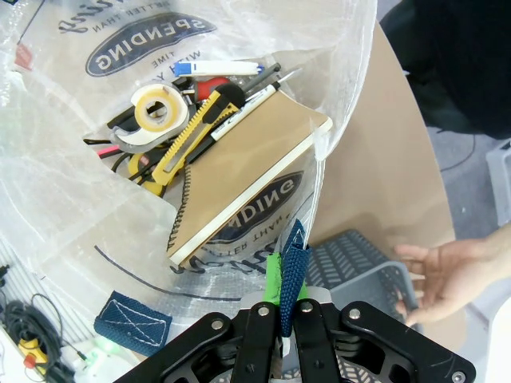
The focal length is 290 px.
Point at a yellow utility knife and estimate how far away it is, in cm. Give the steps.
Location: (226, 100)
Endpoints: (152, 177), (239, 86)
Span in pixels = sqrt((239 - 152)^2 + (177 - 86)^2) = 126 px
Real span ≈ 9.9 cm
Depth = focal length * real span / span in pixels = 290 * 9.9 / 126 = 22.8 cm
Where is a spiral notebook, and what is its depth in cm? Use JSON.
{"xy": [231, 173], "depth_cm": 16.7}
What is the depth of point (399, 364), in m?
0.070
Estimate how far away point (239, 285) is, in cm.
14.0
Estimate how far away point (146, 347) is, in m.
0.106
